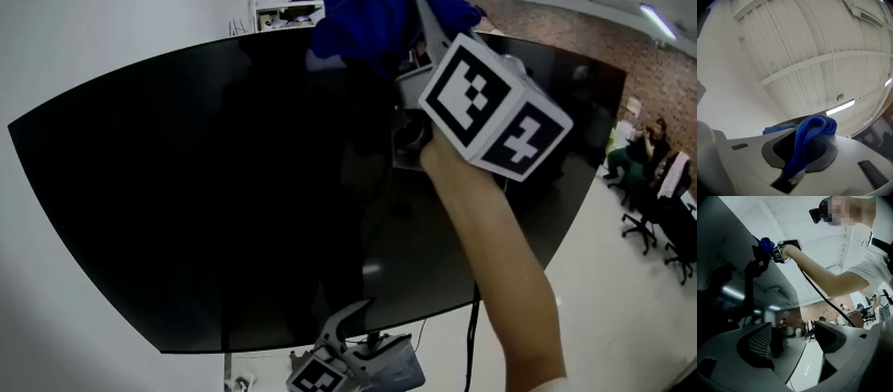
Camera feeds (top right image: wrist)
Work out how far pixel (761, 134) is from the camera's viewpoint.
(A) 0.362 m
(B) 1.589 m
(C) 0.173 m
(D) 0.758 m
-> D
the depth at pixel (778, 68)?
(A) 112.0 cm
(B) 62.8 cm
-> A
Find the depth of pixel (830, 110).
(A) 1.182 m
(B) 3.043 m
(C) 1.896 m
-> A
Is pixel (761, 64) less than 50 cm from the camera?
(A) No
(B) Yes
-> A
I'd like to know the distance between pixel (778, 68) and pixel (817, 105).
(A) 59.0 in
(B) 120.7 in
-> A
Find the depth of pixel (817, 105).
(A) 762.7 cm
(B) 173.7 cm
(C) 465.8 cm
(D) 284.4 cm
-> B
